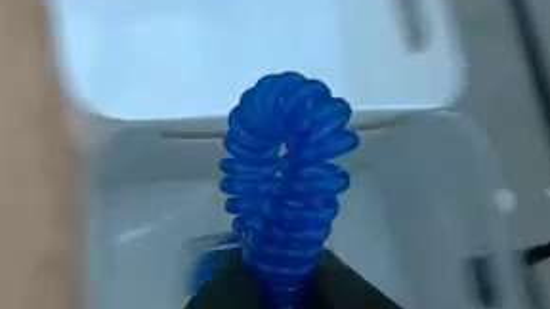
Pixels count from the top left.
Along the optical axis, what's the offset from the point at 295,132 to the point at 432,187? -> 24cm
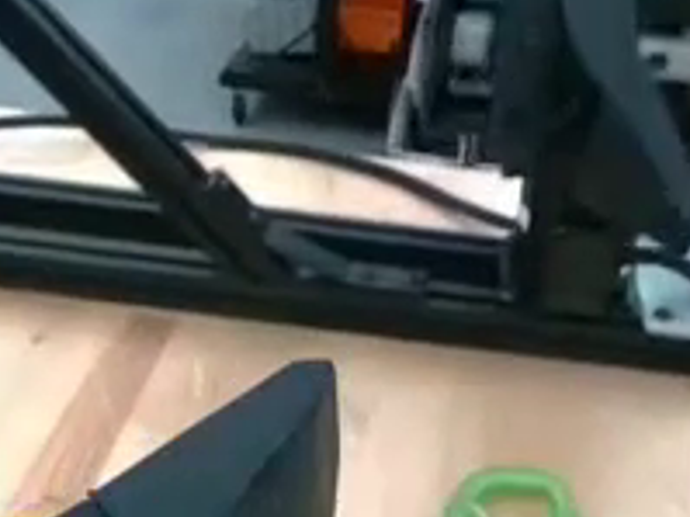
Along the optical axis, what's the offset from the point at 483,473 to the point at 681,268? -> 8cm
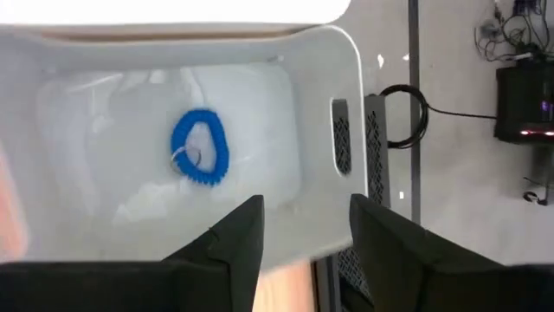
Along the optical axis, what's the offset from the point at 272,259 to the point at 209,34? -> -3cm
